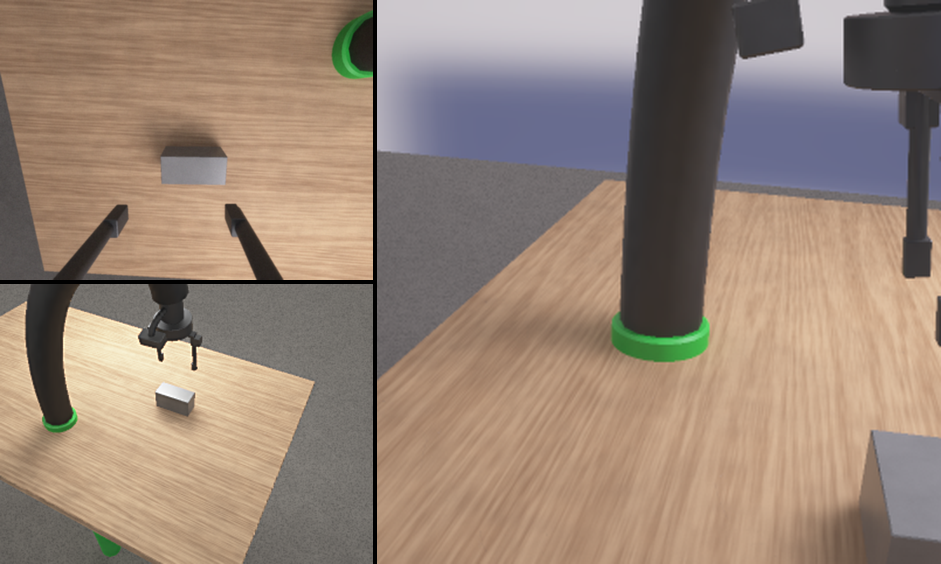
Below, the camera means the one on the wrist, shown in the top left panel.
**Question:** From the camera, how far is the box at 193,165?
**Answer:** 23.8 cm.

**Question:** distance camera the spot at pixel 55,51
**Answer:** 25.4 cm.

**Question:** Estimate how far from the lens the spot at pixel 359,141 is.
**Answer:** 28.0 cm.

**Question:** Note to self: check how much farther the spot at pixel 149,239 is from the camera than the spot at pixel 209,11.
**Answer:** 10.3 cm.

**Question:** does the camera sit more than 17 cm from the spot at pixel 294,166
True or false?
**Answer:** True.

